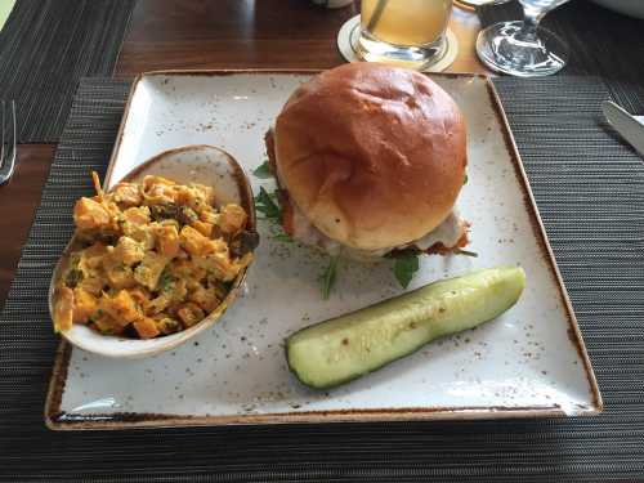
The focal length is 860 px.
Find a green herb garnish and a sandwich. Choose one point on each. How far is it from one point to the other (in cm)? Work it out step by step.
Green herb garnish: pixel (329, 277), depth ≈ 47.2 cm
Sandwich: pixel (371, 164), depth ≈ 43.8 cm
Gap in the image plane ≈ 6.3 cm
Depth gap = 47.2 − 43.8 = 3.4 cm
Straight-line distance = √(gap in the image plane² + depth gap²) = √(6.3² + 3.4²) = 7.2 cm
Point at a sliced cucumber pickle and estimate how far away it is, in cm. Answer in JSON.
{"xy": [399, 326], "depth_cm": 43.7}
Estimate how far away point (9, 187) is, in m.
0.513
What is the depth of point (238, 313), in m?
0.460
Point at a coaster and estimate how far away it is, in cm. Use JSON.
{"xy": [354, 32], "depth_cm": 63.6}
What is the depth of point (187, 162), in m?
0.489
